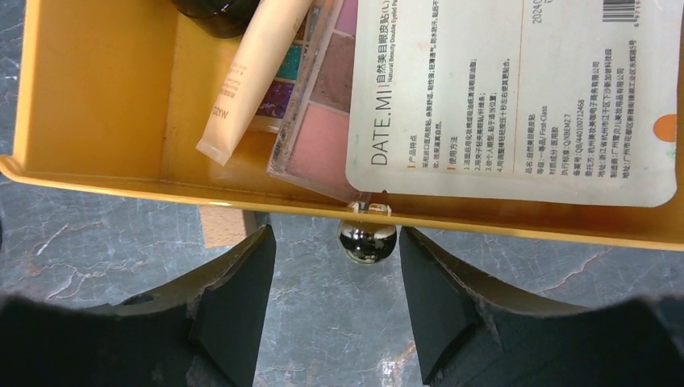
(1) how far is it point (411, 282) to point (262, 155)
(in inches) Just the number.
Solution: 3
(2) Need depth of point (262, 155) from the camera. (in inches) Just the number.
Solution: 6
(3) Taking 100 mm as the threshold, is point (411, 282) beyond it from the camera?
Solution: yes
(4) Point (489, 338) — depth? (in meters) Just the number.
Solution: 0.06
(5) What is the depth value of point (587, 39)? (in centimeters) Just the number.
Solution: 12
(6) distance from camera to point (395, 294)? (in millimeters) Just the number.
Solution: 261
